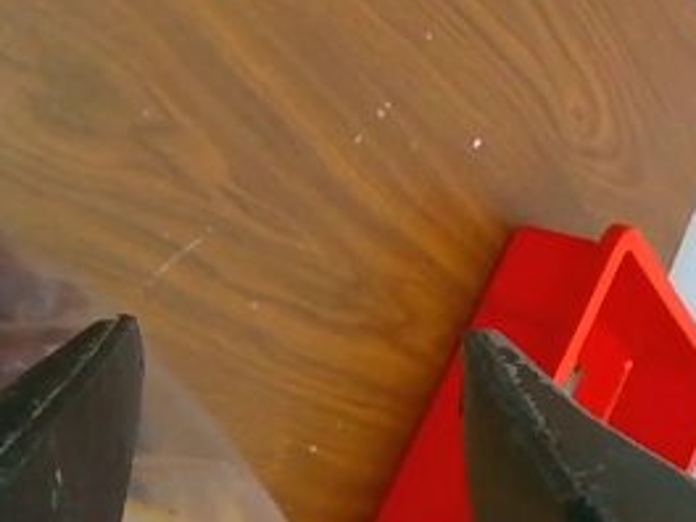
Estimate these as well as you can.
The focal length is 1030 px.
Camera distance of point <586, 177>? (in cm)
71.3cm
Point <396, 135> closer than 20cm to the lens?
No
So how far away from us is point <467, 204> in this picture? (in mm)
606mm
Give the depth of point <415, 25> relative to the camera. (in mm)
523mm
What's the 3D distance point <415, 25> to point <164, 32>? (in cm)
16.4cm
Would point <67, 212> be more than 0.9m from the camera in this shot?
No
